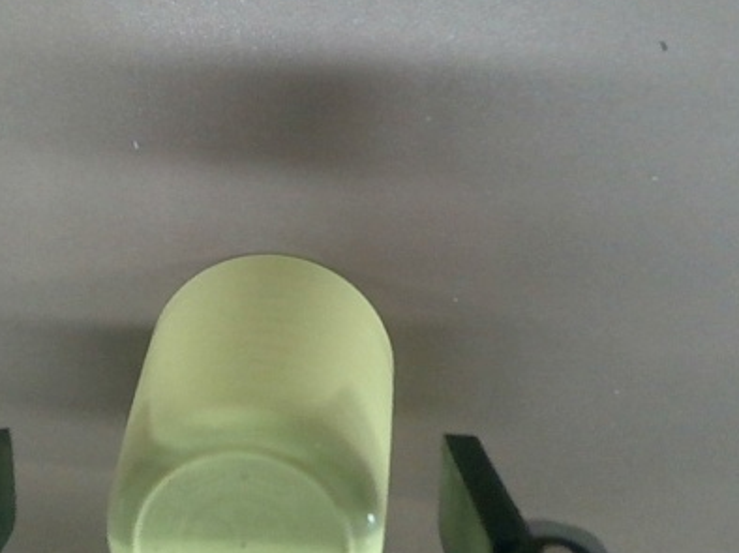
the small yellow plastic tumbler located at (x=246, y=522) distance (gripper tips) (cm): 2.4
